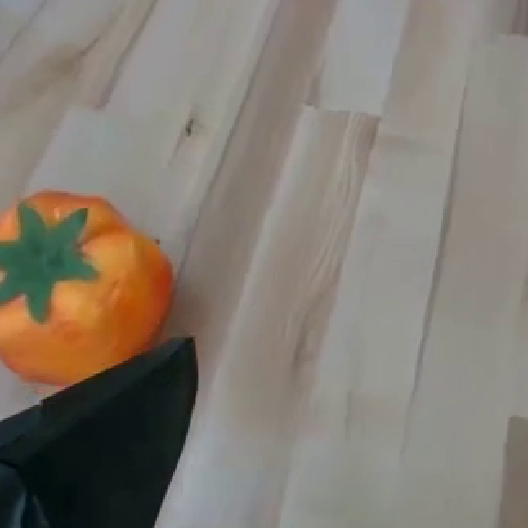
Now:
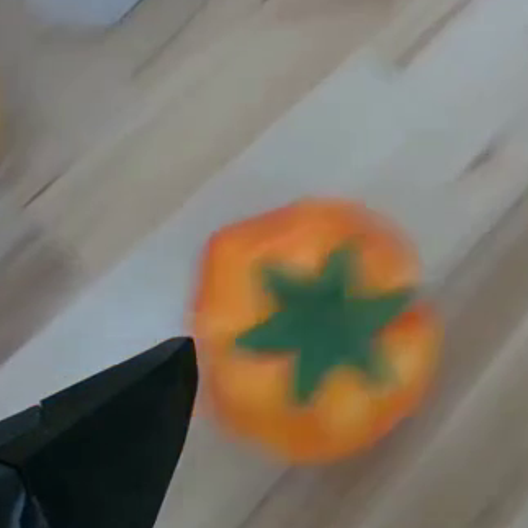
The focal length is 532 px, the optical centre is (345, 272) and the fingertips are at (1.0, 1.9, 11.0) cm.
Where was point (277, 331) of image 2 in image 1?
[9, 284]
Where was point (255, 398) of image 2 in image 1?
[16, 333]
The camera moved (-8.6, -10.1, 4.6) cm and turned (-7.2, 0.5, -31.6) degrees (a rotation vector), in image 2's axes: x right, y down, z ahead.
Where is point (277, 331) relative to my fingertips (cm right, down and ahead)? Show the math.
Same point in image 1: (9, 284)
Lens distortion: small
Without the rotation = (9, 284) rotated by (7.2, -0.5, 31.6) degrees = (57, 35)
Shift in y = 35 - 331 = -296 px
Pixels from centre = 35 - 272 = -237 px
Depth = (focal length * move down - pixels from centre * move ahead) / shift = (532 * (-10.1) - (-237) * 4.6) / (-296) = (-5373.2 - (-1090.2)) / (-296) = -4283 / (-296) = 14.5 cm
Right of the camera = (x - centre x) * depth / focal length = (277 - 345) * 14.5 / 532 = -1.9 cm
Down from the camera = (y - centre y) * depth / focal length = (331 - 272) * 14.5 / 532 = 1.6 cm
Offset = (right, down, depth) - fingertips = (-1.9, 1.6, 14.5) - (1.0, 1.9, 11.0) = (-2.9, -0.3, 3.5) cm
Would closing now pinch that exact spot? no
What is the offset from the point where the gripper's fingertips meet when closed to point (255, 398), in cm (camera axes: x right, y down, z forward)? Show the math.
Same point in image 1: (16, 333)
Lens distortion: small
Without the rotation = (16, 333) rotated by (7.2, -0.5, 31.6) degrees = (40, 83)
Shift in y = 83 - 398 = -315 px
Pixels from centre = 83 - 272 = -189 px
Depth = (focal length * move down - pixels from centre * move ahead) / shift = (532 * (-10.1) - (-189) * 4.6) / (-315) = (-5373.2 - (-869.4)) / (-315) = -4503.8 / (-315) = 14.3 cm
Right of the camera = (x - centre x) * depth / focal length = (255 - 345) * 14.3 / 532 = -2.4 cm
Down from the camera = (y - centre y) * depth / focal length = (398 - 272) * 14.3 / 532 = 3.4 cm
Offset = (right, down, depth) - fingertips = (-2.4, 3.4, 14.3) - (1.0, 1.9, 11.0) = (-3.4, 1.5, 3.3) cm
Would closing now pinch that exact spot? no
